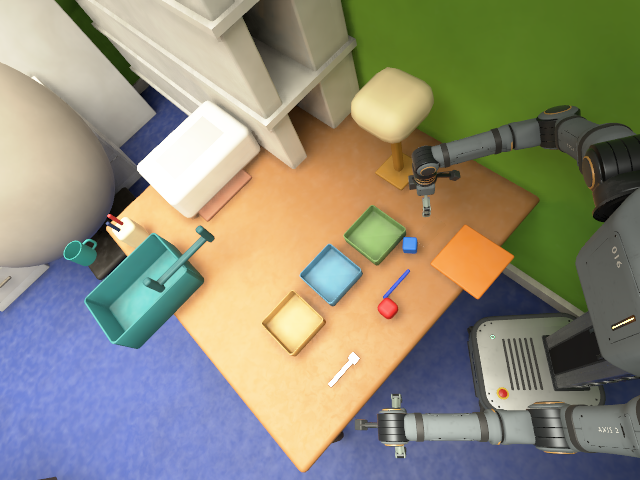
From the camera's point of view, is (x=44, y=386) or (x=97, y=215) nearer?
(x=97, y=215)

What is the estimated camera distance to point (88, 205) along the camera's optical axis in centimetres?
213.7

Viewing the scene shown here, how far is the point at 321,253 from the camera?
4.853 ft

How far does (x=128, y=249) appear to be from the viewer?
1.764 meters

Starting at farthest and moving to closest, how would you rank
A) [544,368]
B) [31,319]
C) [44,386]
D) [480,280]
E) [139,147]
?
[139,147] → [31,319] → [44,386] → [544,368] → [480,280]

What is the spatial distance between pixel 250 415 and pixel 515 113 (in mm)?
1857

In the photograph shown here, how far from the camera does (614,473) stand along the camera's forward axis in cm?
163.2

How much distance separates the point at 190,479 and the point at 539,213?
81.92 inches

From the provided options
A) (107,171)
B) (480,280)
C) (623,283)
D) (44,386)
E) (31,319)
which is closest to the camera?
(623,283)

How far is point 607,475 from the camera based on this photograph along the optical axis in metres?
1.635

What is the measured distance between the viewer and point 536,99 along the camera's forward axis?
1.081 metres

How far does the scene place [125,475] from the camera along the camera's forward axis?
2121 millimetres

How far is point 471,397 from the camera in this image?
1.867 metres

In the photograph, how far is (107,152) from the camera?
2.658 m

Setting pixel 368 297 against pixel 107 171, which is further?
pixel 107 171

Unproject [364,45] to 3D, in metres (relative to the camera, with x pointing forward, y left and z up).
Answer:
(1.463, -0.166, 0.724)

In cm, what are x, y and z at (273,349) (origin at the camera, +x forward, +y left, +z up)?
(142.0, 16.8, -39.6)

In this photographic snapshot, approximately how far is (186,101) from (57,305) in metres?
1.648

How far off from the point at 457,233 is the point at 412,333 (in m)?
0.393

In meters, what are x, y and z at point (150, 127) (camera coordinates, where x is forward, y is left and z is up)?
(3.161, 1.364, 0.905)

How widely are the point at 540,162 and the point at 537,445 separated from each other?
85.8cm

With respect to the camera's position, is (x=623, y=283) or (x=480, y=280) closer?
(x=623, y=283)

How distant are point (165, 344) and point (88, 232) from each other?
2.594 feet
